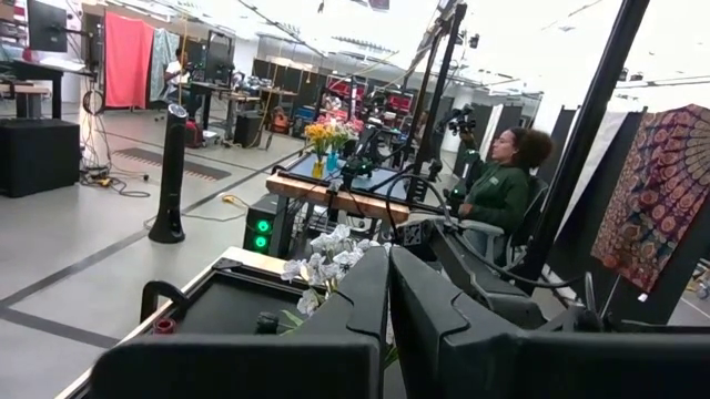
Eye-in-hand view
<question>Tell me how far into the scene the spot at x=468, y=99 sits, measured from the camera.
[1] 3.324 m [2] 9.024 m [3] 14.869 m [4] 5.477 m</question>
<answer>4</answer>
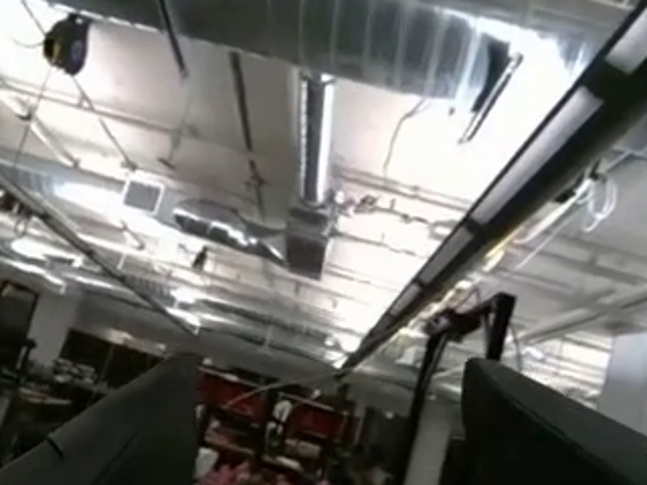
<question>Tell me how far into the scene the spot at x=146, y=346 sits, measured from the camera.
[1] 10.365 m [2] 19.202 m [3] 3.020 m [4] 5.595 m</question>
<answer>4</answer>
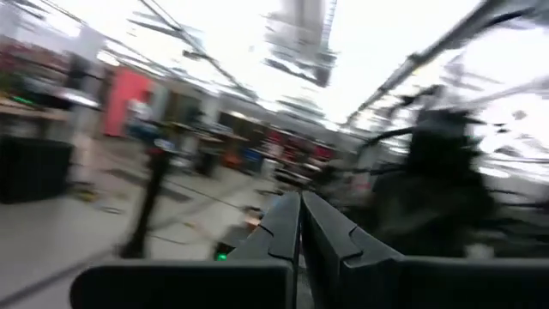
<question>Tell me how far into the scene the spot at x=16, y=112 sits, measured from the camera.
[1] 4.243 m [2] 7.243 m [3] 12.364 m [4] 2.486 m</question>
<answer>4</answer>
